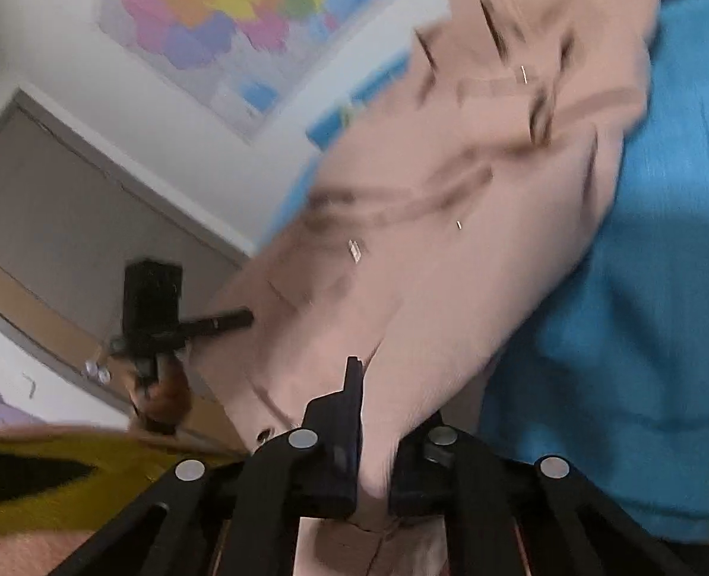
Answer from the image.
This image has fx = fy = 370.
How far does the camera sit from pixel <212, 69>? roughly 73.4 centimeters
Can you tell how far pixel <552, 490> is from the camera? roughly 6.0 centimeters
What's the straight distance from pixel <148, 381> over to pixel <215, 167>? roughly 104.4 centimeters
Work out how far pixel <86, 185> is from pixel <212, 69>. roughly 105.8 centimeters
Please tell me whether pixel <86, 185> or pixel <148, 381> is farther from the camera. pixel <86, 185>
Which is the more distant of pixel <331, 429> and pixel <215, 167>? pixel <215, 167>
Depth of pixel <517, 484> from the viewer? roughly 6.8 centimeters
